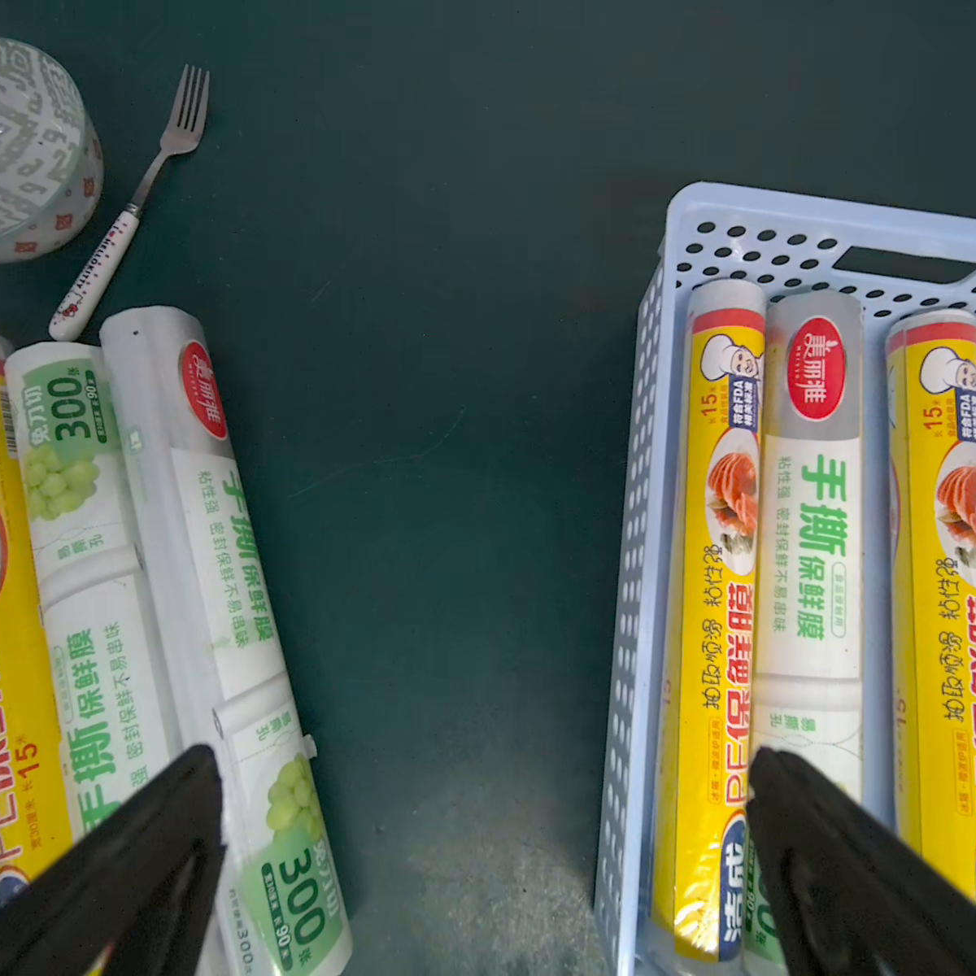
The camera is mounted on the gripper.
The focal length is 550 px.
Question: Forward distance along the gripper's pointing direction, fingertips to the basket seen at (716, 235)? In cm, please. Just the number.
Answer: 22.4

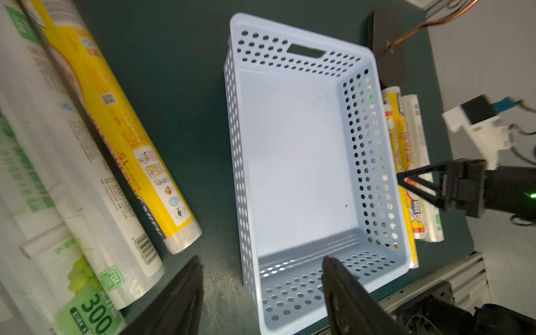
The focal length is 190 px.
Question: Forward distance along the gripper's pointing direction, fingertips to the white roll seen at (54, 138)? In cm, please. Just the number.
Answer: 9.6

